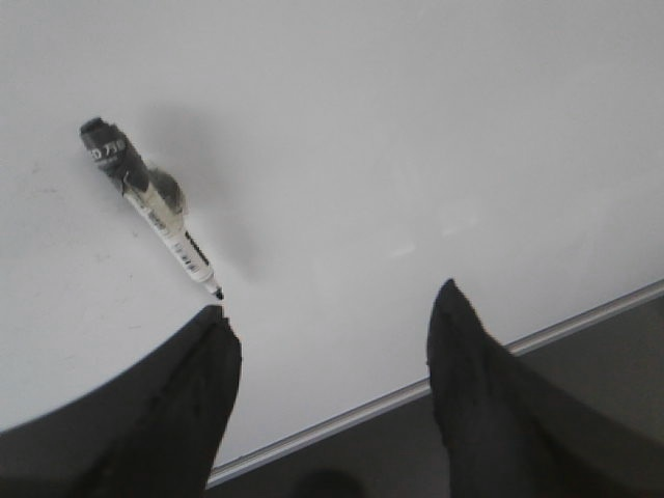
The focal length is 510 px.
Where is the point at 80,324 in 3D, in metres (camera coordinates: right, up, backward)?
(-0.171, -0.067, -0.348)

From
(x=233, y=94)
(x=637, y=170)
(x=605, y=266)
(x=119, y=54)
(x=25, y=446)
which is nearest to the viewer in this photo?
(x=25, y=446)

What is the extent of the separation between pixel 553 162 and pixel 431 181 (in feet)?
0.323

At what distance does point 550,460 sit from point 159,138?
0.943 ft

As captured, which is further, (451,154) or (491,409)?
(451,154)

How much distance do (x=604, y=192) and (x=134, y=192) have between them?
1.154ft

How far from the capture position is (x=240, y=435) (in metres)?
0.426

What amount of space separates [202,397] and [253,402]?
0.340 metres

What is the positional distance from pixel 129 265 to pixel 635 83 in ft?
1.247

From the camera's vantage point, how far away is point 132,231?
1.082 ft

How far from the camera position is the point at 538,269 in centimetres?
43.1

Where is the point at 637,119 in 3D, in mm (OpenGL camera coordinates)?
(230, 80, -388)

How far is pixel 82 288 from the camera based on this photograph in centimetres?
33.8

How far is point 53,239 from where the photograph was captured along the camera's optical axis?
31.9cm

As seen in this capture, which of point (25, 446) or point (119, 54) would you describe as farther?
point (119, 54)

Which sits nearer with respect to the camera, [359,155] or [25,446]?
[25,446]

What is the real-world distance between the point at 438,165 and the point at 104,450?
32.7 centimetres

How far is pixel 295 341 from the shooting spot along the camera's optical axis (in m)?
0.400

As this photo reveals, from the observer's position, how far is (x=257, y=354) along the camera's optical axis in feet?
1.298

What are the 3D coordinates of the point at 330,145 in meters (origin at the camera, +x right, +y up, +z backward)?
(-0.002, 0.053, -0.339)

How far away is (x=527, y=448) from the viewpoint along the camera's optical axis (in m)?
0.076

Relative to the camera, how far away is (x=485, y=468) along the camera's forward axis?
8.8 centimetres

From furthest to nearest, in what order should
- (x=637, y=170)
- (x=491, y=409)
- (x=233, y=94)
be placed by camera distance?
(x=637, y=170) → (x=233, y=94) → (x=491, y=409)
